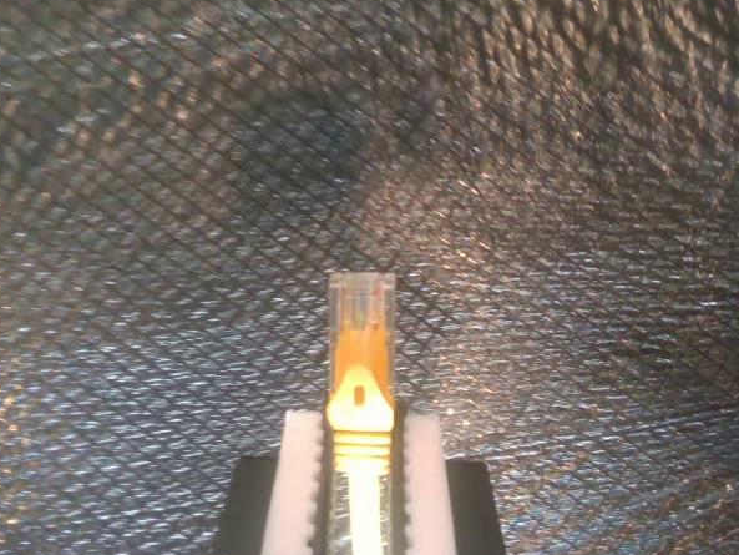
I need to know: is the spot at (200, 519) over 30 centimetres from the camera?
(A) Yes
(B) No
A
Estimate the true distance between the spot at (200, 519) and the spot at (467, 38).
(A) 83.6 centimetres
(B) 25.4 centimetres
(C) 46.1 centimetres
B
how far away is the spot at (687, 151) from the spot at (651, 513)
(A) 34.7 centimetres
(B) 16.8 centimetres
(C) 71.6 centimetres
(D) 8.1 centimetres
B
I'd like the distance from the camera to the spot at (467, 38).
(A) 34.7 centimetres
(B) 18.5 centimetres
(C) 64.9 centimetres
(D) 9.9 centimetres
A
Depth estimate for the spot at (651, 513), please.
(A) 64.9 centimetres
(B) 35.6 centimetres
B
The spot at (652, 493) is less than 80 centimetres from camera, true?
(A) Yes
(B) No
A
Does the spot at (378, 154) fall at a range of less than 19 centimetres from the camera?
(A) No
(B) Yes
A
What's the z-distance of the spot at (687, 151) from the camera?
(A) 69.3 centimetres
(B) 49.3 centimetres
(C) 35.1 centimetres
C
